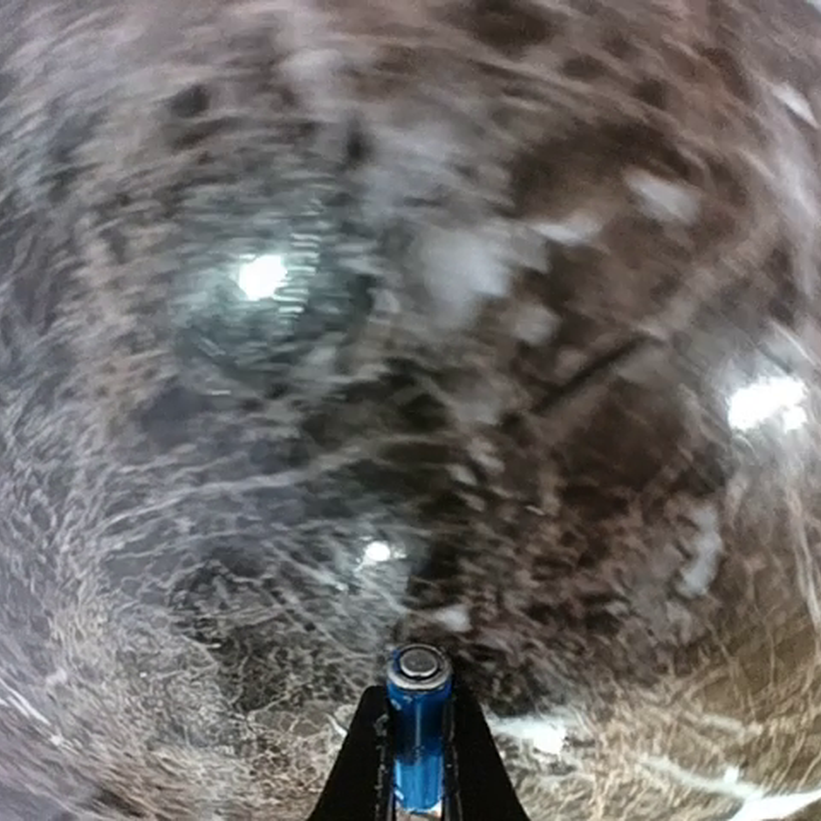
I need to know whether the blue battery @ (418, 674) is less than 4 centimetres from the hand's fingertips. Yes
